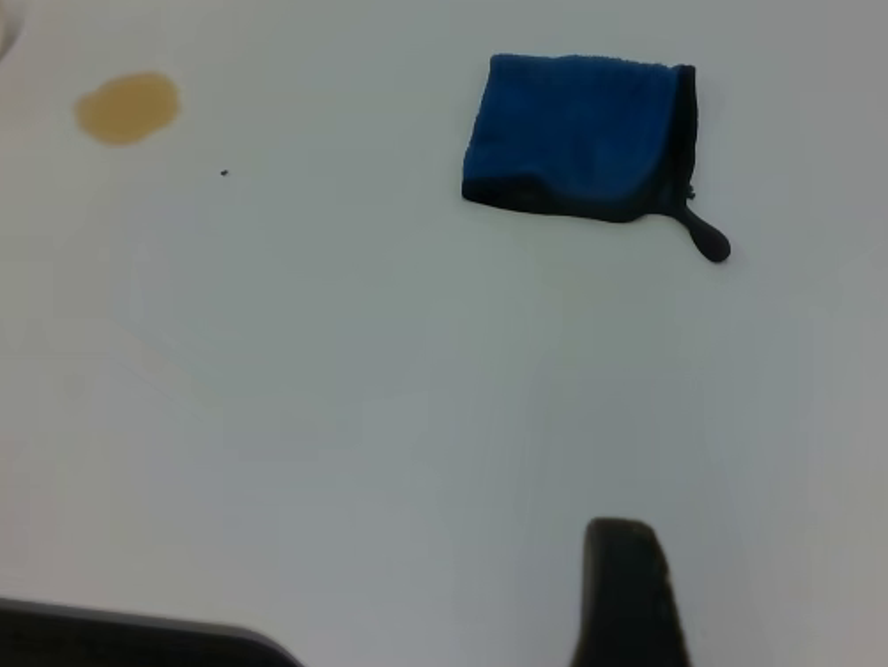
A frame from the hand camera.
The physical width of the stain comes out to 5.8 centimeters.
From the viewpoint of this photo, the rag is 59.6 centimeters away.
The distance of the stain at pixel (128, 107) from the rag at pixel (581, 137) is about 26.0 centimeters.
